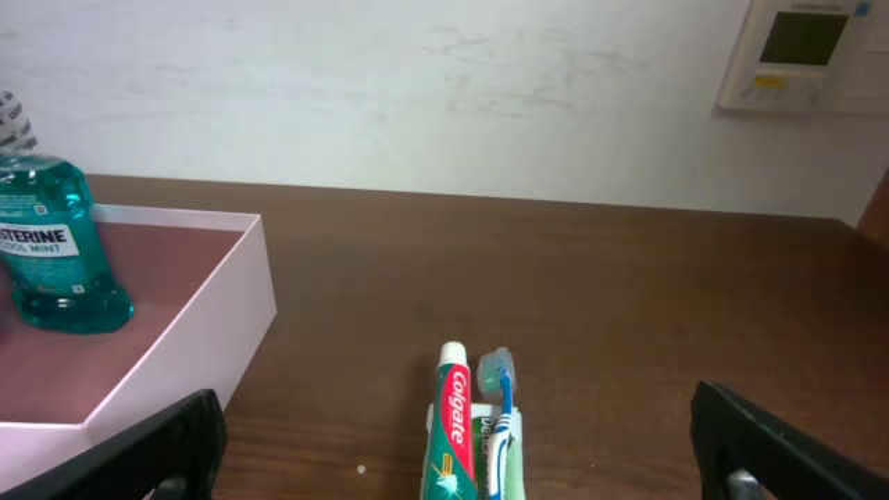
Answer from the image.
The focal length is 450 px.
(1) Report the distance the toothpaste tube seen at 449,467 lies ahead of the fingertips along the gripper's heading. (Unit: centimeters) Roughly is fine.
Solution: Approximately 8 centimeters.
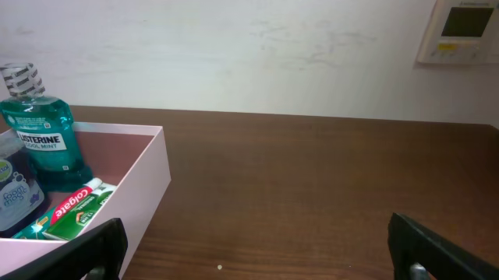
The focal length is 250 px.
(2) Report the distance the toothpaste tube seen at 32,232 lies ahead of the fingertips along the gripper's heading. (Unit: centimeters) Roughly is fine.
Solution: Approximately 13 centimeters.
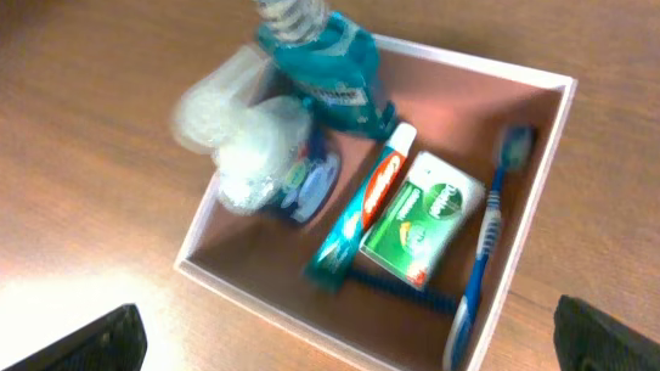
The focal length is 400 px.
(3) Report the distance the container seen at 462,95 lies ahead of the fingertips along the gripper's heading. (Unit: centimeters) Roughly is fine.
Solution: Approximately 21 centimeters.
